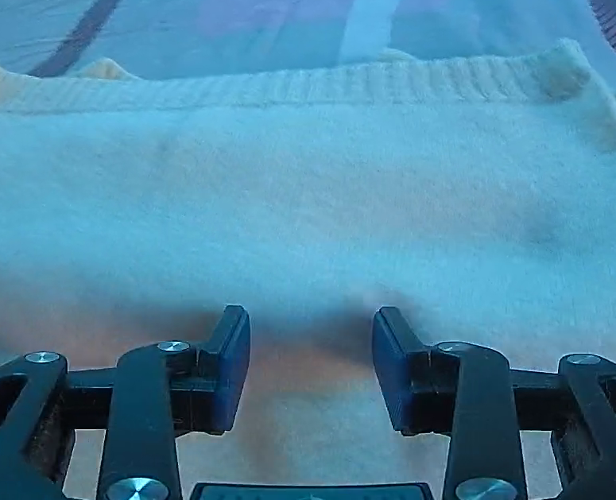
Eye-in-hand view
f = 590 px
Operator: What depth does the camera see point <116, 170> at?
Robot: 23.7 centimeters
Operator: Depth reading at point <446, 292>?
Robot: 17.9 centimeters
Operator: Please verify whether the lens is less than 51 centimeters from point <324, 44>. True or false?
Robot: true
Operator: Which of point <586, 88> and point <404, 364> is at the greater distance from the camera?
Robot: point <586, 88>
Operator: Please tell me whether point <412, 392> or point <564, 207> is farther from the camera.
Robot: point <564, 207>
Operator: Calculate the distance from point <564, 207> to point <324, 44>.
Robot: 16.4 centimeters
